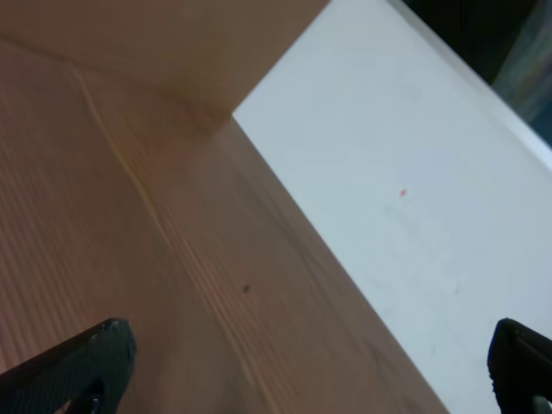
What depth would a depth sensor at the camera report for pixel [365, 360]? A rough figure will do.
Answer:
about 51 cm
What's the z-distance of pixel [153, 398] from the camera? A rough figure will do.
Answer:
about 28 cm
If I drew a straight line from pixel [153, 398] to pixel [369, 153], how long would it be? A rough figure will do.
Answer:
about 50 cm
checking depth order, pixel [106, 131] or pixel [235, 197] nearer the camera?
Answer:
pixel [106, 131]
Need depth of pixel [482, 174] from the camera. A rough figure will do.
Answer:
about 55 cm
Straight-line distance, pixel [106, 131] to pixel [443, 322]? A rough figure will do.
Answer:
about 56 cm
